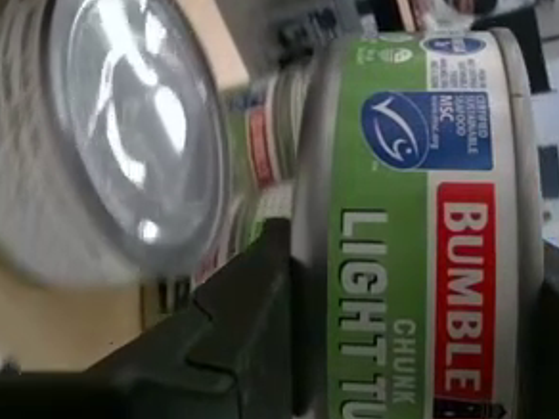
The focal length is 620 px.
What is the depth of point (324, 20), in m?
3.484
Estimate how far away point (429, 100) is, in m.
0.085
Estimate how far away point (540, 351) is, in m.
0.079
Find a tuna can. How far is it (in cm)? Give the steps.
Location: (418, 255)
Endpoints: (295, 258), (540, 255)
Apparent size = √((540 - 295)² + (258 - 255)²) = 245 px
True size ≈ 3.2 cm
Depth = focal length · true size / apparent size = 620 · 3.2 / 245 = 8.1 cm
